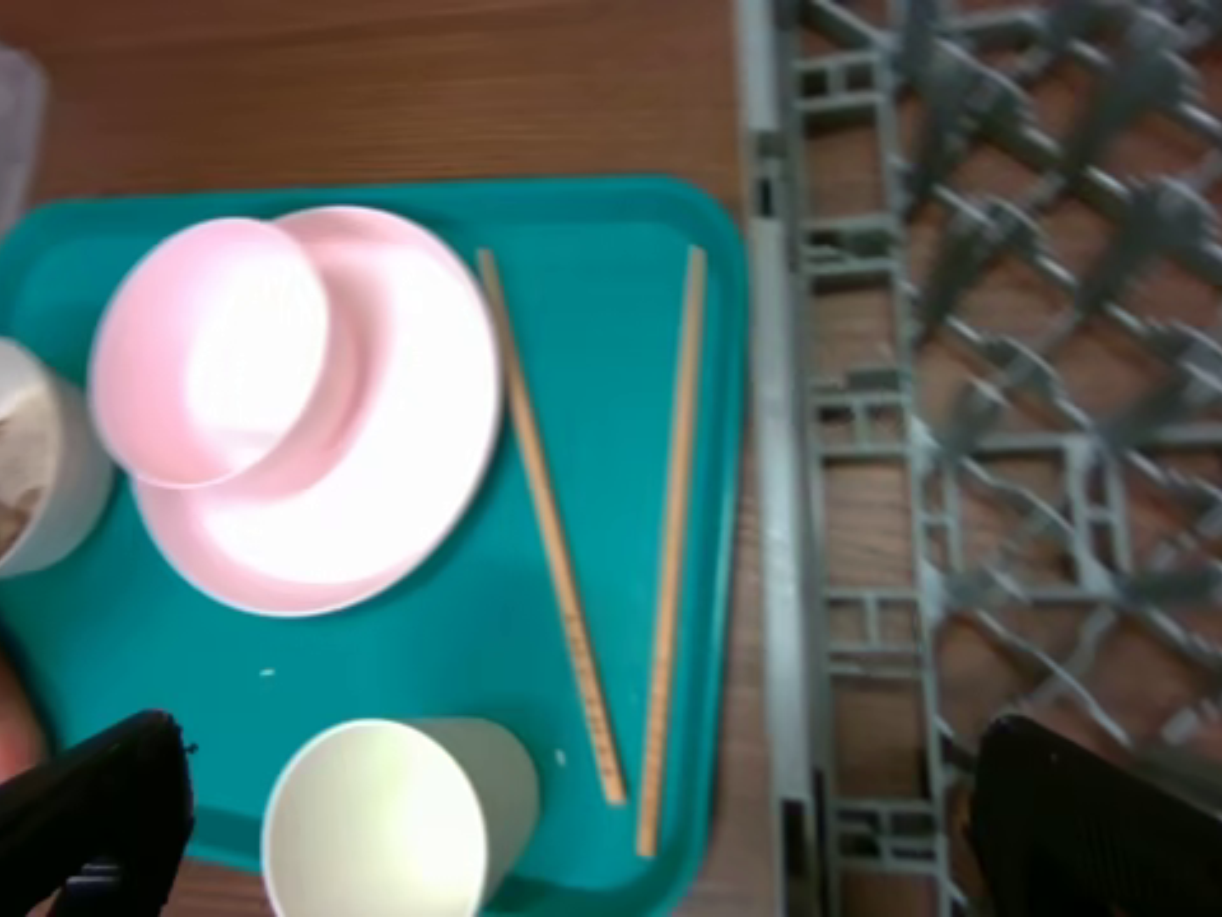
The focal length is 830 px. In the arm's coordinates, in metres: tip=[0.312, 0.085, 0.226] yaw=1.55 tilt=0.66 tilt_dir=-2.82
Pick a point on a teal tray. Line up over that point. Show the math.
Teal tray: at (131, 645)
Spot straight below the gripper: (734, 656)
Error right in the image ~ -0.285 m
Error up in the image ~ -0.001 m
Image right, in the arm's axes = (cos(yaw), sin(yaw)) = (cos(1.55), sin(1.55)) = (0.021, 1.000)
Image up, in the arm's axes = (-sin(yaw), cos(yaw)) = (-1.000, 0.021)
Move = error right * image right + error up * image up = -0.285 * (0.021, 1.000) + (-0.001) * (-1.000, 0.021) = (-0.005, -0.285) m
New position = tip + move = (0.312, 0.085) + (-0.005, -0.285) = (0.307, -0.200) m
Length of the move = sqrt((-0.005)**2 + (-0.285)**2) = 0.285 m
Lined up already (within 0.02 m)? 0.285 >= 0.02, so no
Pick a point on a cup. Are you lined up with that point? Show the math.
Cup: at (408, 798)
Spot straight below the gripper: (734, 656)
Error right in the image ~ -0.101 m
Error up in the image ~ -0.044 m
Image right, in the arm's axes = (cos(yaw), sin(yaw)) = (cos(1.55), sin(1.55)) = (0.021, 1.000)
Image up, in the arm's axes = (-sin(yaw), cos(yaw)) = (-1.000, 0.021)
Move = error right * image right + error up * image up = -0.101 * (0.021, 1.000) + (-0.044) * (-1.000, 0.021) = (0.042, -0.102) m
New position = tip + move = (0.312, 0.085) + (0.042, -0.102) = (0.354, -0.017) m
Length of the move = sqrt(0.042**2 + (-0.102)**2) = 0.110 m
Lined up (within 0.02 m)? 0.110 >= 0.02, so no
